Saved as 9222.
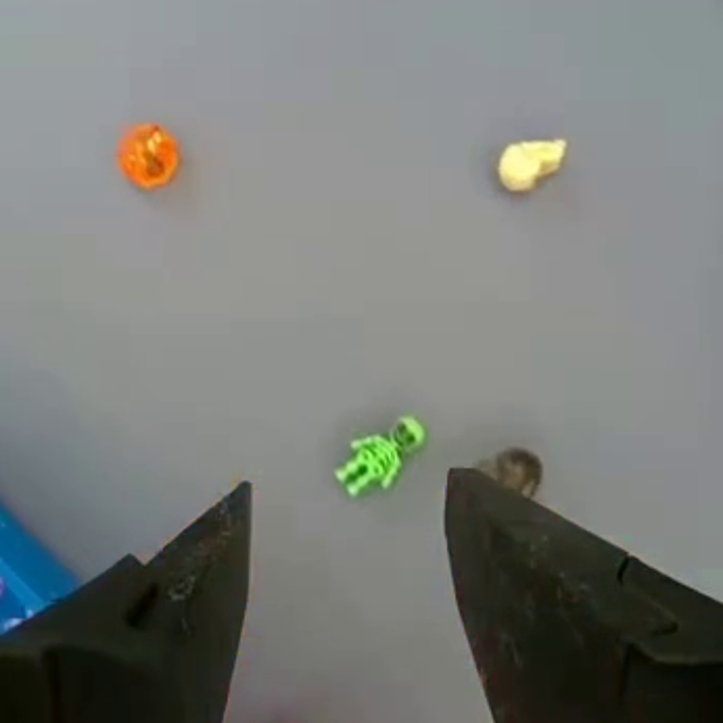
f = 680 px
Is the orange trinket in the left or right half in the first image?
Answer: left
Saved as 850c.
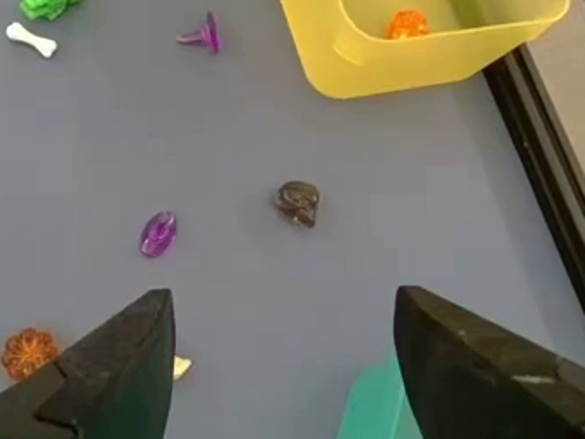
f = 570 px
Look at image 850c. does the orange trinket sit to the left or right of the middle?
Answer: right
